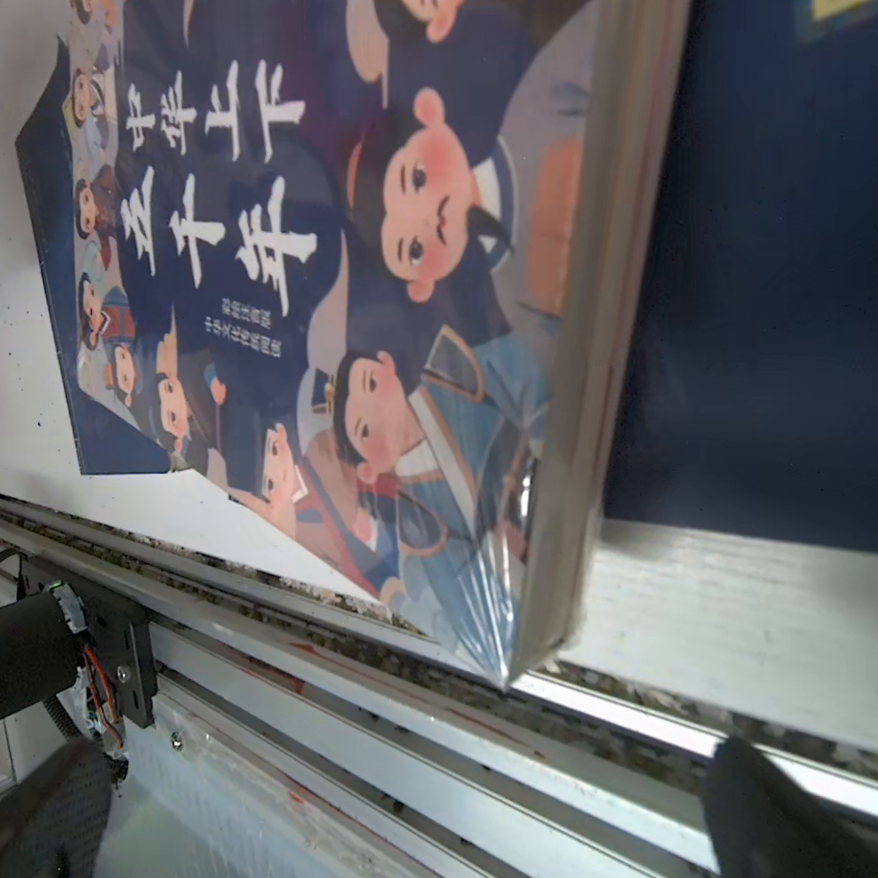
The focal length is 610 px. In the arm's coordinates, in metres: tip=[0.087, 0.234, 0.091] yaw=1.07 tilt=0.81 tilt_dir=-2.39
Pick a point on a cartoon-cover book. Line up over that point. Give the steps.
Cartoon-cover book: at (342, 261)
Spot straight below the gripper: (532, 659)
Offset right in the picture ≈ -0.051 m
Offset up in the picture ≈ 0.071 m
Picture right, in the arm's axes = (cos(yaw), sin(yaw)) = (cos(1.07), sin(1.07)) = (0.480, 0.877)
Picture up, in the arm's axes = (-sin(yaw), cos(yaw)) = (-0.877, 0.480)
Move = offset right * picture right + offset up * picture up = -0.051 * (0.480, 0.877) + 0.071 * (-0.877, 0.480) = (-0.087, -0.011) m
Goal = tip + move = (0.087, 0.234) + (-0.087, -0.011) = (0.000, 0.223) m
Distance to move = sqrt((-0.087)^2 + (-0.011)^2) = 0.088 m
Lined up before moving (within 0.02 m)? 0.088 >= 0.02, so no
